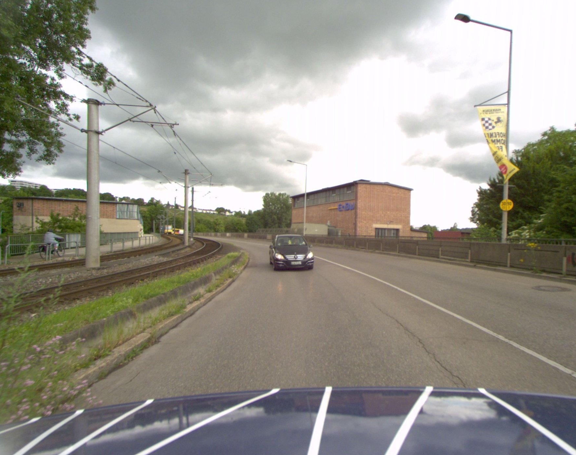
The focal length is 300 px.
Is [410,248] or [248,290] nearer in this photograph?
[248,290]

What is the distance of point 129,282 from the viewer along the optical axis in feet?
36.4

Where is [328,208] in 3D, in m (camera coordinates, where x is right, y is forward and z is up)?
(7.14, 49.37, 3.13)

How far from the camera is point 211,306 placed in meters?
7.40

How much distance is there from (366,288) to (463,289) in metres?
2.80

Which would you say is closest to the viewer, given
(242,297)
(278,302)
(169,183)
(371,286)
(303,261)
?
(278,302)

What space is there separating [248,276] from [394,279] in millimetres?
5723

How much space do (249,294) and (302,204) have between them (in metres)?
50.9

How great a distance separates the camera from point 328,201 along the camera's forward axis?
1951 inches

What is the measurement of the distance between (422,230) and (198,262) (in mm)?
40643

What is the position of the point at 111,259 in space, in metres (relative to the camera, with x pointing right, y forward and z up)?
(-10.37, 19.56, -1.95)

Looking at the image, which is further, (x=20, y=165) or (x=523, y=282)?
(x=20, y=165)

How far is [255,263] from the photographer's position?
17.5 metres

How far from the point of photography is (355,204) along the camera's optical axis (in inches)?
1672

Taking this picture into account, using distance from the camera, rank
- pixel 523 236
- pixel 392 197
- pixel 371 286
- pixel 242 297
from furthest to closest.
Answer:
pixel 392 197
pixel 523 236
pixel 371 286
pixel 242 297

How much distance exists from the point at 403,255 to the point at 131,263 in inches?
571

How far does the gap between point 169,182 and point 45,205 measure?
27378 mm

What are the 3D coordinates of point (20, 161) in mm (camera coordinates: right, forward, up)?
(-12878, 16840, 3215)

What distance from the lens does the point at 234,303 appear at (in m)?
7.69

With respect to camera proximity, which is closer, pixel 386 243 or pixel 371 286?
pixel 371 286

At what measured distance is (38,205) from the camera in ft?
146

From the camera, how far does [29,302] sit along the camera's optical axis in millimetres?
8214

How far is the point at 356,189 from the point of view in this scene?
1666 inches
